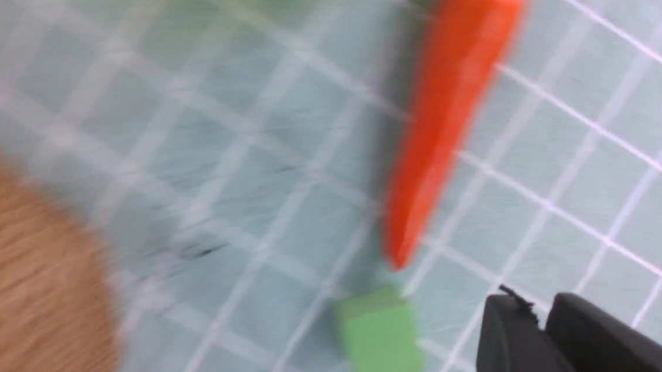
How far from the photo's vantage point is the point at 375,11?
0.912ft

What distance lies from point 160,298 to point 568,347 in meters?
0.22

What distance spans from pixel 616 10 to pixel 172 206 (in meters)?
0.26

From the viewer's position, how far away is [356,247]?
0.28m

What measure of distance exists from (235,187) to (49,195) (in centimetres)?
9.3

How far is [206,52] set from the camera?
0.27 metres

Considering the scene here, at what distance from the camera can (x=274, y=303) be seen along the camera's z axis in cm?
27.5

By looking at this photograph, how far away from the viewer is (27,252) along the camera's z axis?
0.667 ft

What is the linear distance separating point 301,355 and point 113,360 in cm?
9.4

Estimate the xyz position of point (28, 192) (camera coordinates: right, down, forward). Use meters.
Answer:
(-0.139, 0.003, 0.243)

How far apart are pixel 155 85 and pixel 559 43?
0.21 metres

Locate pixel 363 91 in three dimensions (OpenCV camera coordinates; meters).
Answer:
(0.017, -0.049, 0.277)

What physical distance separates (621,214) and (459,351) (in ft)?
0.37

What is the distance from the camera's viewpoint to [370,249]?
27.7 centimetres

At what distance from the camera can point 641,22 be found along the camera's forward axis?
285mm

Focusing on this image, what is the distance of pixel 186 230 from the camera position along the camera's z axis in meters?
0.27

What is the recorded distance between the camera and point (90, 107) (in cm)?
27.1

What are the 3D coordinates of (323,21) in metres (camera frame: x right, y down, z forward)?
(-0.004, -0.086, 0.276)
